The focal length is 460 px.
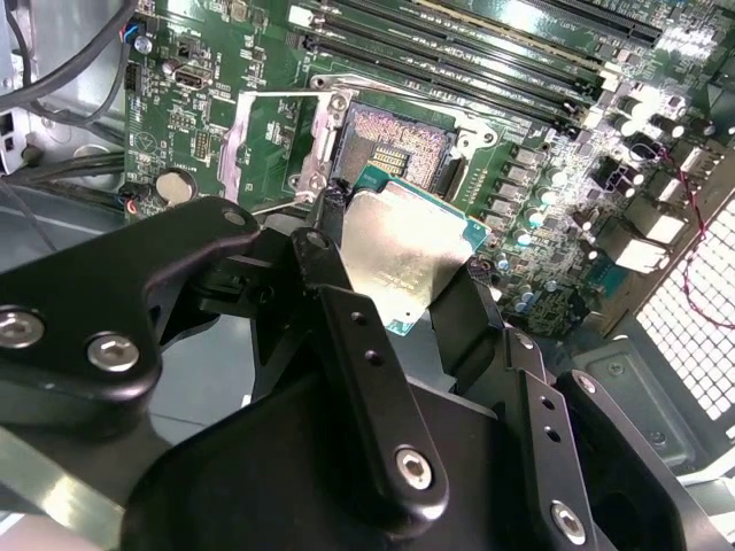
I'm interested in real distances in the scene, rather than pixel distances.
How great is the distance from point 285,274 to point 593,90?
0.192 metres

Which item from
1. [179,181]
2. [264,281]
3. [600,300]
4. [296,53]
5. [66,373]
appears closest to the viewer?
[66,373]

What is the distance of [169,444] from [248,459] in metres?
0.012

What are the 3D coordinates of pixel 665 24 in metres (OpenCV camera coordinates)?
(0.142, -0.118, 0.214)

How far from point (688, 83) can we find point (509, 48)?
9.6 centimetres

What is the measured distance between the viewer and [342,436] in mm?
70

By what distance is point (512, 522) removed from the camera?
0.071 meters

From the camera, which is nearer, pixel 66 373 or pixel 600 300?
pixel 66 373

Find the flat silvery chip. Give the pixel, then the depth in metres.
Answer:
[401, 253], 0.144 metres

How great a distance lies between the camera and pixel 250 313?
11.2 centimetres

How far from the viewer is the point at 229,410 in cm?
20.1

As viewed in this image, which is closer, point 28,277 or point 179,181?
point 28,277

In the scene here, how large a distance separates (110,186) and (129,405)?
0.268 metres

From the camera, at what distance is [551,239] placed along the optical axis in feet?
0.919

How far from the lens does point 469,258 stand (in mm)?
150

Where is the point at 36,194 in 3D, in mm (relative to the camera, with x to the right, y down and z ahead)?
(-203, -48, 277)

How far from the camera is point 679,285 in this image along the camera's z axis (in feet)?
0.790

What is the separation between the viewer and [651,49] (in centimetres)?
22.0

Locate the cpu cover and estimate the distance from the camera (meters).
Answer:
[267,145], 0.250 meters
